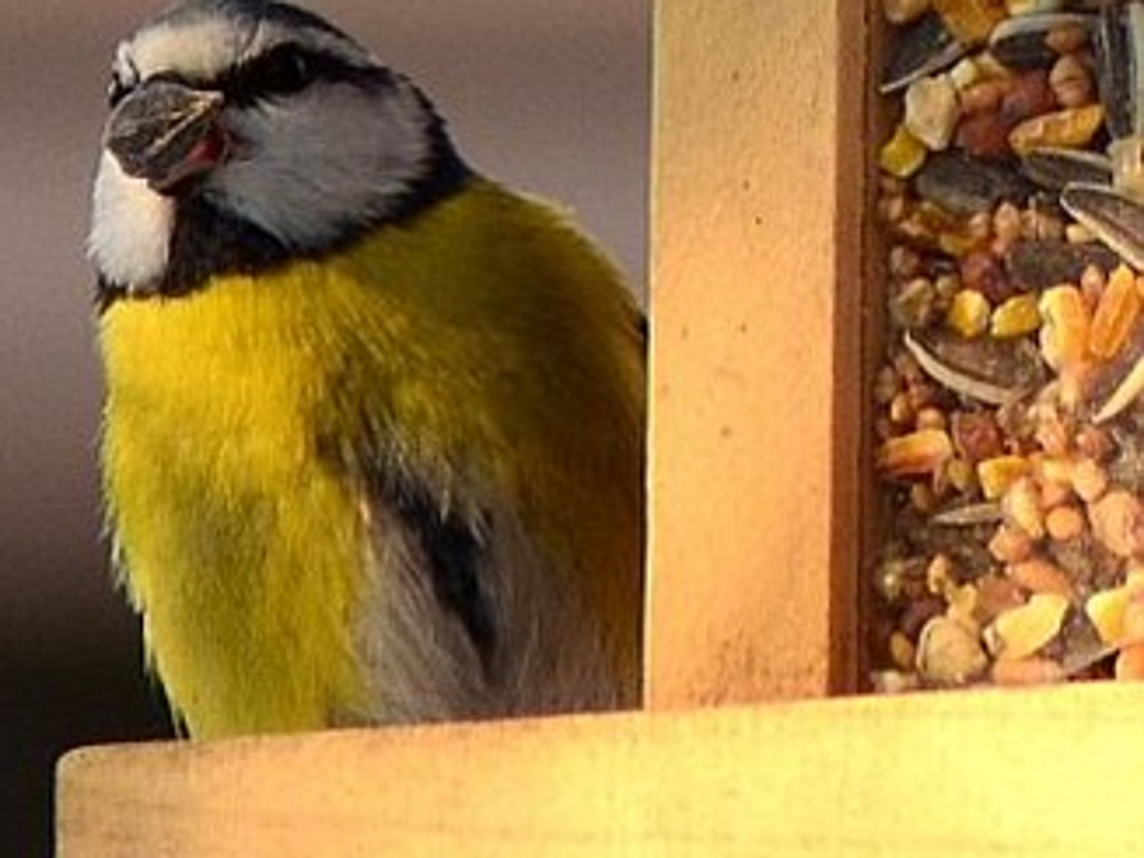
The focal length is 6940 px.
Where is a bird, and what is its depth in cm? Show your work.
Position in the image: (355, 393)
Edges: (194, 1), (481, 716)
Size in pixels = √((481 − 194)² + (716 − 1)²) = 770 px
True size ≈ 7.2 cm
Depth = focal length × true size ÷ size in pixels = 6940 × 7.2 ÷ 770 = 64.9 cm
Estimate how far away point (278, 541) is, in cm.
63.5
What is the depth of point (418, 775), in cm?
55.3
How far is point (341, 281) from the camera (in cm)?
65.8
